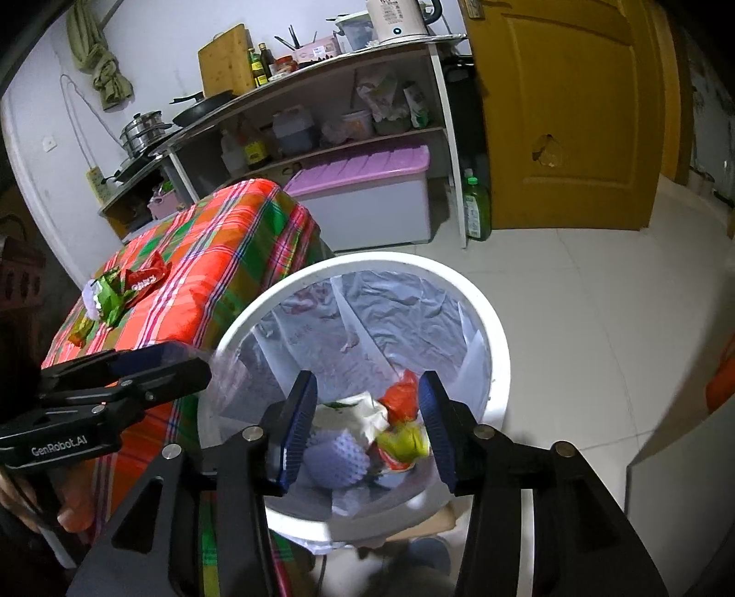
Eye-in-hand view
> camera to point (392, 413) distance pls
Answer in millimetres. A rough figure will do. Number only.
327
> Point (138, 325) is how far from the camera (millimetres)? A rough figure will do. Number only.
226
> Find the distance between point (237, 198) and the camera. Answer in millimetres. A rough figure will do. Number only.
399
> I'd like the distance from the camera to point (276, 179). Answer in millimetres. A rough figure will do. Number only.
1214
